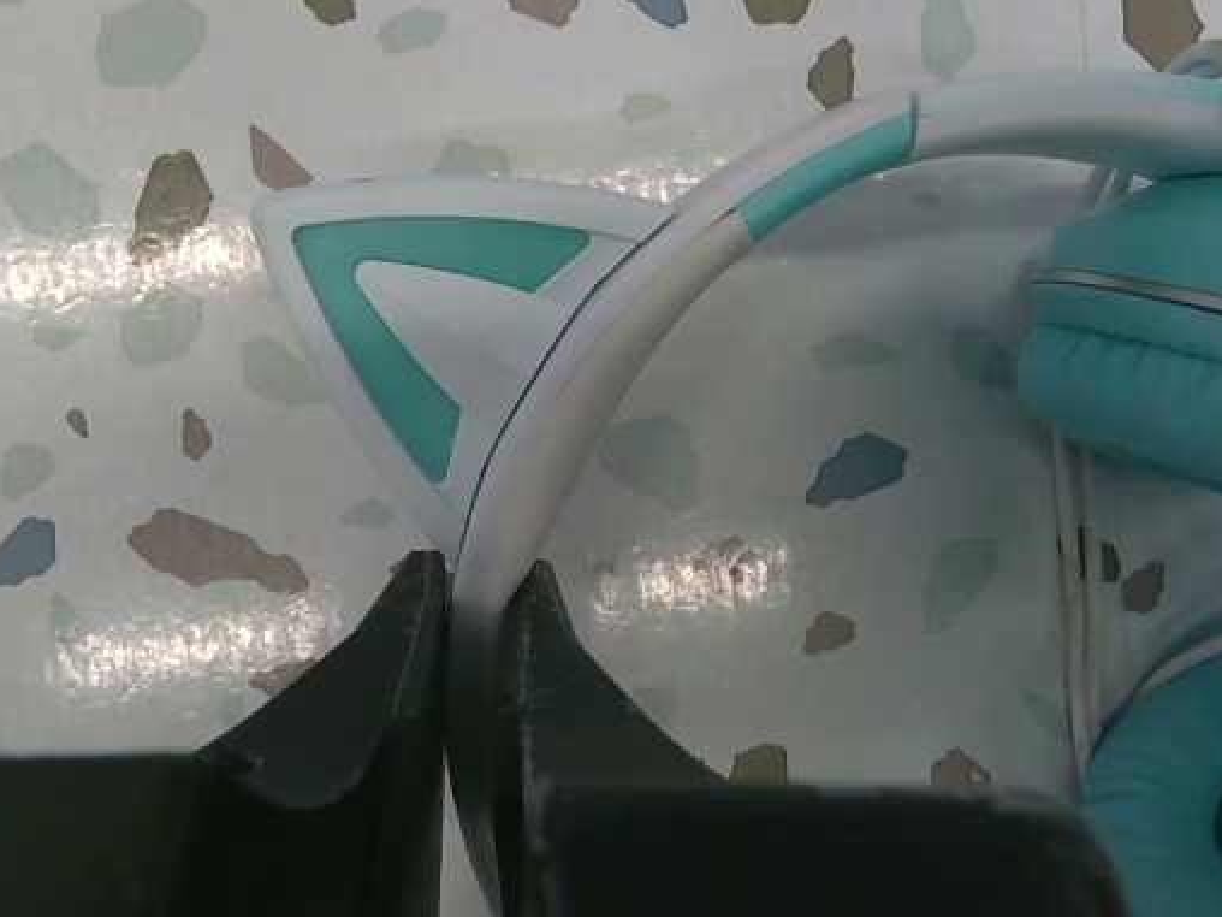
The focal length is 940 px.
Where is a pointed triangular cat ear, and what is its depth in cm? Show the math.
Location: (429, 292)
Edges: (261, 203), (534, 369)
Span in pixels = sqrt((534 - 261)^2 + (369 - 203)^2) = 320 px
True span: about 3.9 cm
Distance from the camera = focal length * true span / span in pixels = 940 * 3.9 / 320 = 11.5 cm
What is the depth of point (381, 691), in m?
0.09
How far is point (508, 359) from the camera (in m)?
0.12
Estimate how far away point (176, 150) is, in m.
0.16
